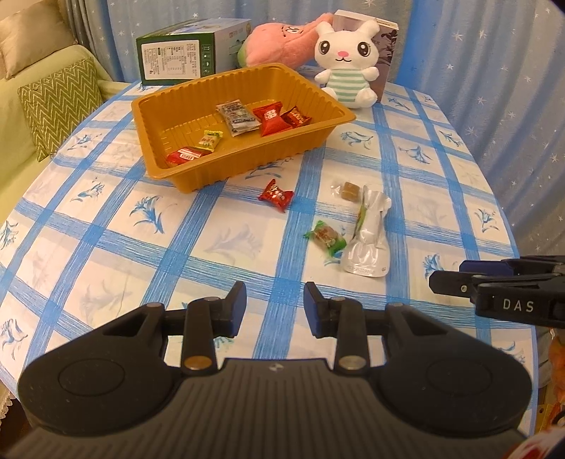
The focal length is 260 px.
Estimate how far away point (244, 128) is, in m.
0.375
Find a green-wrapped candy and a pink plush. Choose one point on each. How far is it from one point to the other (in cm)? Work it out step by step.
Green-wrapped candy: at (327, 238), depth ≈ 26.8 cm
Pink plush: at (279, 42), depth ≈ 47.5 cm
Offset in the image plane ≈ 40.9 cm
Depth offset = 47.5 - 26.8 = 20.7 cm
Total distance = √(offset in the image plane² + depth offset²) = √(40.9² + 20.7²) = 45.8 cm
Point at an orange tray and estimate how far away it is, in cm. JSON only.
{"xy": [244, 170], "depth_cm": 33.5}
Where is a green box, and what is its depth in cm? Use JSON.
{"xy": [187, 55], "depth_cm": 45.4}
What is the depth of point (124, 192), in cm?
31.1
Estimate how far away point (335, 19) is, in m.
0.406
